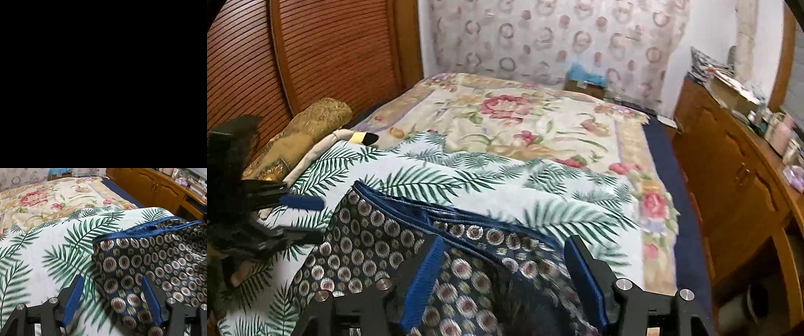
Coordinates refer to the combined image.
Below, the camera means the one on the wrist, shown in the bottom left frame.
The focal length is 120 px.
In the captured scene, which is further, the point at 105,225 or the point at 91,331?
the point at 105,225

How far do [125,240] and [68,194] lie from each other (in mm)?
905

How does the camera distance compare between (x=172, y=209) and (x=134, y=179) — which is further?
(x=134, y=179)

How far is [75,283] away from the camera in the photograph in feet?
0.34

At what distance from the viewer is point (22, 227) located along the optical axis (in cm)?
55.1

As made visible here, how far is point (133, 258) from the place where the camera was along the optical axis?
0.481 ft

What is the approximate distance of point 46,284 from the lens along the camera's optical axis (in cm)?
15.0

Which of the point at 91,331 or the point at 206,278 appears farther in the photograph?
the point at 206,278

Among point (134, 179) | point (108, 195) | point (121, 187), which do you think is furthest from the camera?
point (121, 187)

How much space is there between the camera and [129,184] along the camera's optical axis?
1.58m

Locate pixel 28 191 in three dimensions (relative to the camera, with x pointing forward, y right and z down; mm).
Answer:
(845, -702, -543)

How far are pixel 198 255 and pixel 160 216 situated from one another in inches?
6.87

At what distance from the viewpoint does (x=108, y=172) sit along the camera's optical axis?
1826 mm

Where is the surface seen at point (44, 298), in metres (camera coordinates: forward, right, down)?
(0.137, -0.080, 0.061)

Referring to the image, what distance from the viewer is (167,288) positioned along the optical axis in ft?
0.48

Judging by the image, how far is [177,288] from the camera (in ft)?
0.48

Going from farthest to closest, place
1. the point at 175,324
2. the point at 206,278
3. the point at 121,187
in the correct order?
1. the point at 121,187
2. the point at 206,278
3. the point at 175,324

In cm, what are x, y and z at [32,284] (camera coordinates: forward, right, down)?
(14.5, -10.2, 4.6)

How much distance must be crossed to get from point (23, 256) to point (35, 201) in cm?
79.6

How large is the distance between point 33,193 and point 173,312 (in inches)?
45.00

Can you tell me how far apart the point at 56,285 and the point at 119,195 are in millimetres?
1018

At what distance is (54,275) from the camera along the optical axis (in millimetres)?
161
